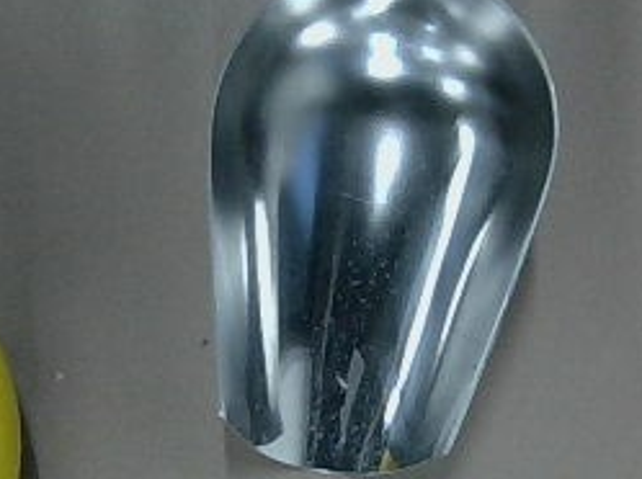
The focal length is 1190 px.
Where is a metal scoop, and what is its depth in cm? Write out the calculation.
Position in the image: (385, 96)
Edge pixels: (215, 127), (555, 127)
Size in pixels = 555 - 215 = 340 px
Real size: about 9.6 cm
Distance from the camera = focal length * real size / size in pixels = 1190 * 9.6 / 340 = 33.6 cm
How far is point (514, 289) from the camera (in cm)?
37.7
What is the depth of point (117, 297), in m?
0.374
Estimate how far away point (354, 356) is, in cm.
35.6
